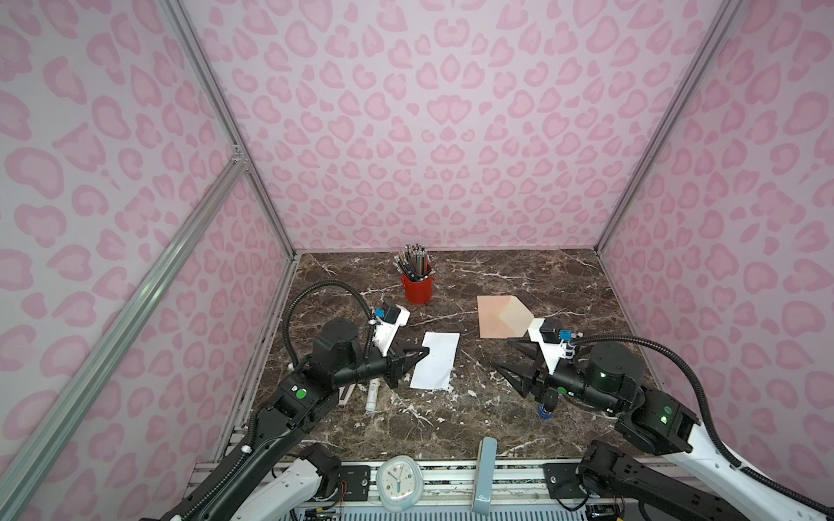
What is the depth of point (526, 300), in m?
1.08
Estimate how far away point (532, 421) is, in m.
0.84
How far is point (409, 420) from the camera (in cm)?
84.2
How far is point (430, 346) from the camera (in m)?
0.65
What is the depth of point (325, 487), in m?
0.65
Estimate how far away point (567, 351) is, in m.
0.53
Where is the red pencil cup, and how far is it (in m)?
(417, 295), 1.079 m
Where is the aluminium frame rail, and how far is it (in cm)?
(443, 483), 75.9 cm
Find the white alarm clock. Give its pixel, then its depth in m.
(400, 479), 0.728 m
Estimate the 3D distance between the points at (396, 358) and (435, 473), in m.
0.40
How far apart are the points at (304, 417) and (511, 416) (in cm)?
56.1
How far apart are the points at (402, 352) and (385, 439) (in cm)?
36.3
